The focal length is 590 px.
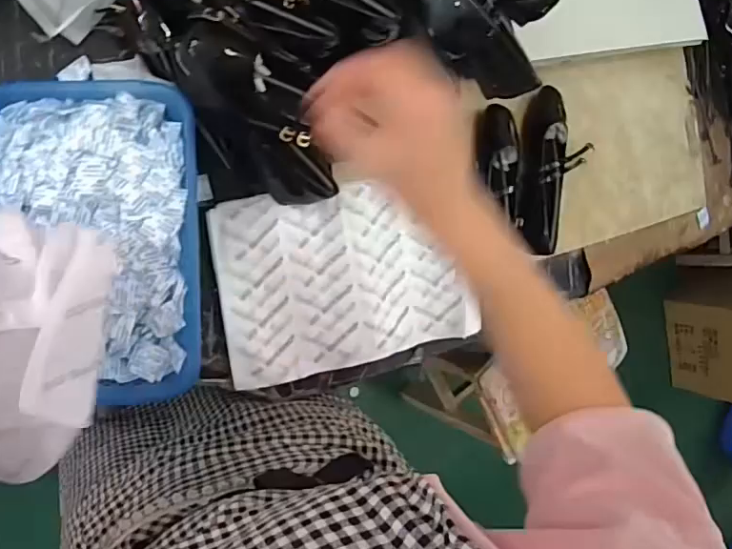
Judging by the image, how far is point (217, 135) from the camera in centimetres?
60.4

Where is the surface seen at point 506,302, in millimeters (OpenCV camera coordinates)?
(98, 21, 395)

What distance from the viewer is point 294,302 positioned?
2.238 feet

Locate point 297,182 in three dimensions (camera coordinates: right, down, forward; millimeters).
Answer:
(-72, -97, 612)

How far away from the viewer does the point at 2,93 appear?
0.48 metres

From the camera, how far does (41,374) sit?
0.29m

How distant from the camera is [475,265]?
0.40 m

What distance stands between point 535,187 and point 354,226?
0.894 ft

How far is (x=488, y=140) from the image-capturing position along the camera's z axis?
759 mm

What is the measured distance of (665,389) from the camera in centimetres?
221.5

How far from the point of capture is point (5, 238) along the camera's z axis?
0.32 meters

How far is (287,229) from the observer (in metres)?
0.67

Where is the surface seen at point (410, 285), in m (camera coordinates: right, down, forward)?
(0.057, 0.015, 0.739)
